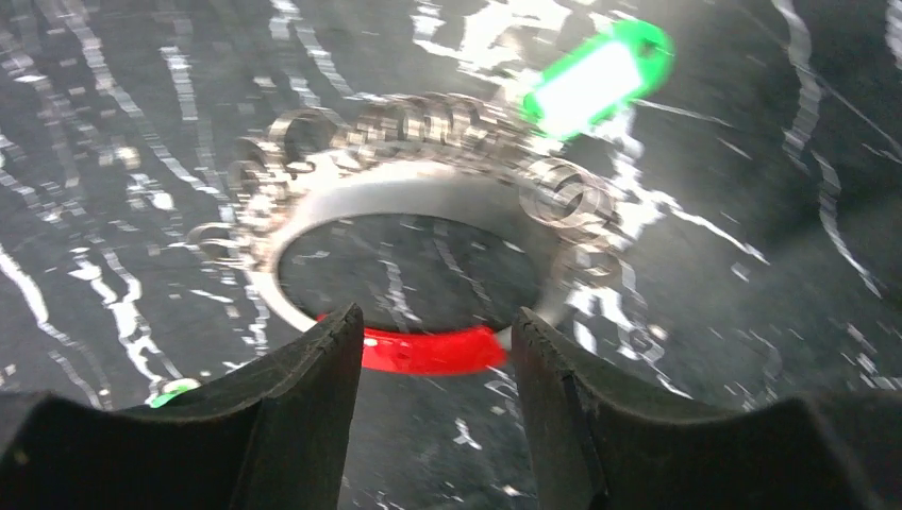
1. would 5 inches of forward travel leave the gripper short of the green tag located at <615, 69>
Nope
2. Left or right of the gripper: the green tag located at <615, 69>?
Right
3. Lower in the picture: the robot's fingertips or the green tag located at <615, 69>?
The robot's fingertips
